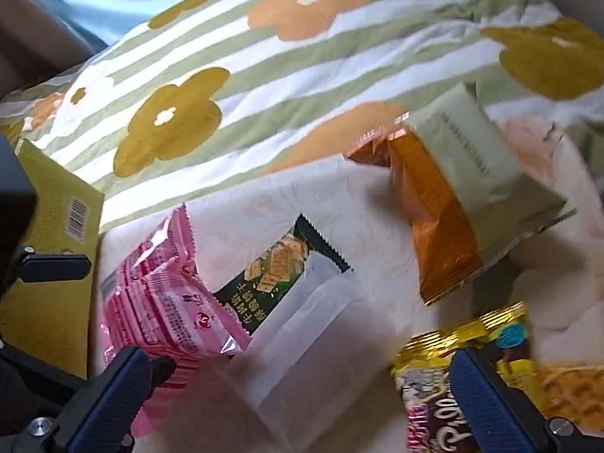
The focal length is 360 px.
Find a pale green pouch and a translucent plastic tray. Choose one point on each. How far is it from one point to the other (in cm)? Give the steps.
Pale green pouch: pixel (477, 166), depth: about 16.2 cm
Translucent plastic tray: pixel (309, 364), depth: about 17.9 cm
Difference across the image: about 13.4 cm
Depth difference = 17.9 - 16.2 = 1.7 cm
Total distance = sqrt(difference across the image^2 + depth difference^2) = sqrt(13.4^2 + 1.7^2) = 13.5 cm
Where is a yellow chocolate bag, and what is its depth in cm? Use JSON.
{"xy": [442, 439], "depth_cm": 11.3}
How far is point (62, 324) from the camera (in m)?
0.247
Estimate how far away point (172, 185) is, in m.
0.574
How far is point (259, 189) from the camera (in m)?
0.273
